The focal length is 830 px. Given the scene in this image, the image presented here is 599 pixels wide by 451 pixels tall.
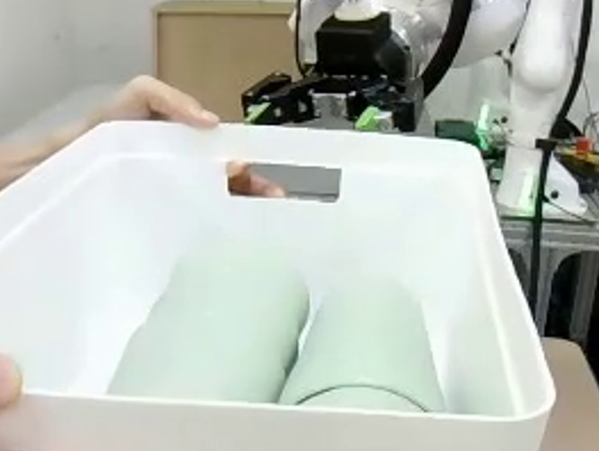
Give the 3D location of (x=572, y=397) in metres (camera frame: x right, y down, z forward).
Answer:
(0.307, 0.184, 0.874)

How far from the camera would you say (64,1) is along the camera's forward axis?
135.01 inches

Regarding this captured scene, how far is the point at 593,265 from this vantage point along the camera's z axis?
223.8cm

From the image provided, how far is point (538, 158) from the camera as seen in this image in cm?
200.0

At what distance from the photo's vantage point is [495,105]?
108.31 inches

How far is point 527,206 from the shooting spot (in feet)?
6.594

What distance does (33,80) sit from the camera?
9.913 ft

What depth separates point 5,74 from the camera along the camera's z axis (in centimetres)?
273.0

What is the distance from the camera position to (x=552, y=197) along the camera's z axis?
2.038m

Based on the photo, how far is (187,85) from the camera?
2.368 metres
